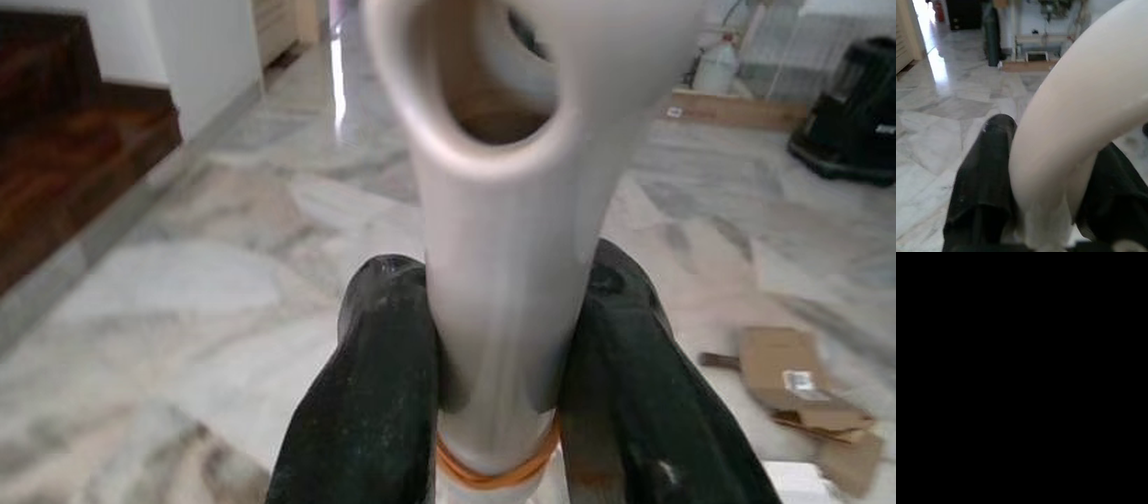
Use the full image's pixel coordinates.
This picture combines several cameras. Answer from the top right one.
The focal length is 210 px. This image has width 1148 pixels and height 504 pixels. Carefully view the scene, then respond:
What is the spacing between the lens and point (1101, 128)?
0.062 metres

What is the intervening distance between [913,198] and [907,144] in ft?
1.374

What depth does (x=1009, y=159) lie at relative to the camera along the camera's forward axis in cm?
6.5

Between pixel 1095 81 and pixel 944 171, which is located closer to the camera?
pixel 1095 81

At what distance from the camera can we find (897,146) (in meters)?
1.229

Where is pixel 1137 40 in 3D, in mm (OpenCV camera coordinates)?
(31, -23, 59)

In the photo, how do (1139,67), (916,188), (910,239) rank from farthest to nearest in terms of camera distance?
(916,188) → (910,239) → (1139,67)

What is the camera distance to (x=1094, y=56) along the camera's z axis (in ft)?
0.204

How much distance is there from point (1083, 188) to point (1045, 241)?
0.021m

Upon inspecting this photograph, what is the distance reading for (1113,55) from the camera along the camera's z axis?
0.060 m

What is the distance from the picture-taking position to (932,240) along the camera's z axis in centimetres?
80.5

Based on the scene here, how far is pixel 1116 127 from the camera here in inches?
2.44

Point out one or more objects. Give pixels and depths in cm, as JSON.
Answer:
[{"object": "cream dustpan handle", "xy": [1086, 115], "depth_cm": 6.2}]

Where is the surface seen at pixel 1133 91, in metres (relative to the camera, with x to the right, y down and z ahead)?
(0.030, -0.009, 0.059)

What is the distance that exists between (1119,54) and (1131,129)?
2.2 centimetres

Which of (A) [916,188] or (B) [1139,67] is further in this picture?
(A) [916,188]

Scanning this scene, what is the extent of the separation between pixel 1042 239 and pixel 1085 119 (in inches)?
1.58

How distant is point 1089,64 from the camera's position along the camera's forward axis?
0.062 meters
